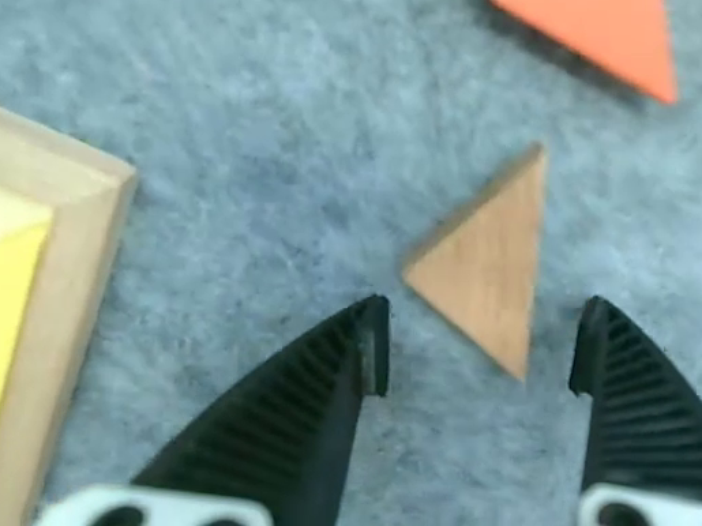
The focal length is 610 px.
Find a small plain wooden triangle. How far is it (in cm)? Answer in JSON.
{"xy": [487, 267], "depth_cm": 11.1}
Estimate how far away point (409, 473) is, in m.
0.14
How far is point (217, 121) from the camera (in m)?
0.11
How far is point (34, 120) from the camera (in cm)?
11.1
